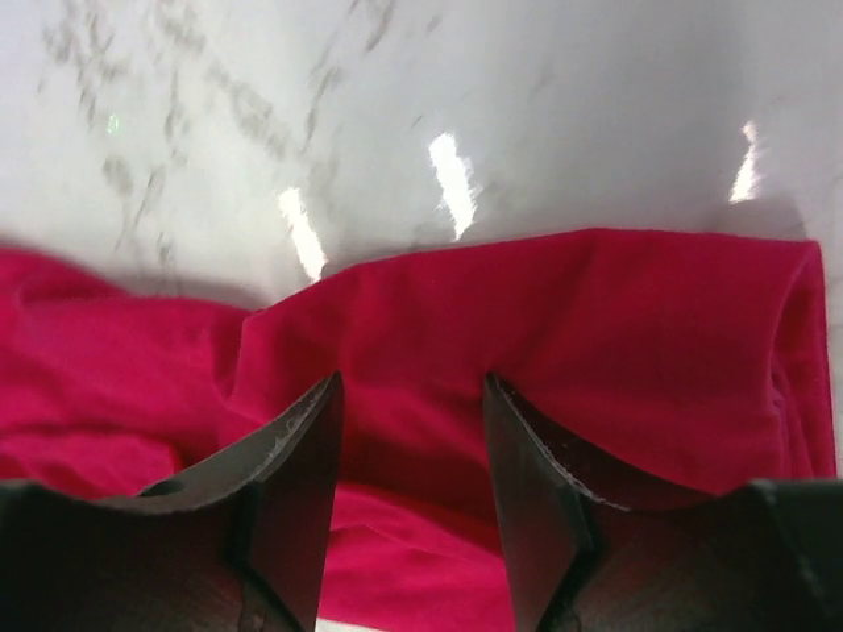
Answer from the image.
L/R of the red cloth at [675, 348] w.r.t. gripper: Right.
